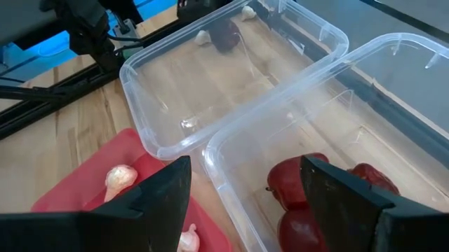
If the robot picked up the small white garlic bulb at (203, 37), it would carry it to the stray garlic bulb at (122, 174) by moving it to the left in the frame.
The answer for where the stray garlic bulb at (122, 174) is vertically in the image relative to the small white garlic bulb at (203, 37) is down.
